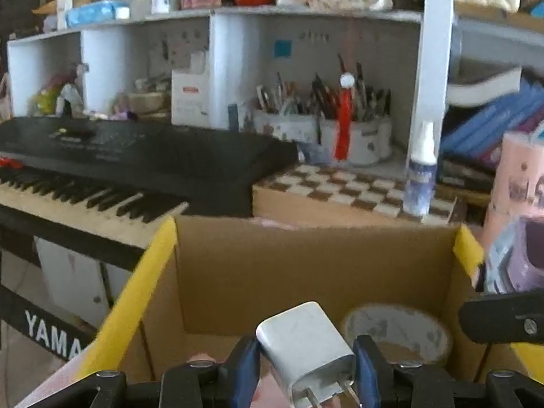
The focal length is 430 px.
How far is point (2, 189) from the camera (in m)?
0.651
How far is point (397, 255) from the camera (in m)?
0.337
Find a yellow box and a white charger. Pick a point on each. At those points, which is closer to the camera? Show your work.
Yellow box: pixel (125, 315), depth: about 21.9 cm
White charger: pixel (305, 355), depth: about 13.6 cm
Compare the depths: 13.6 < 21.9
Closer: white charger
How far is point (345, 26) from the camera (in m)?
0.855
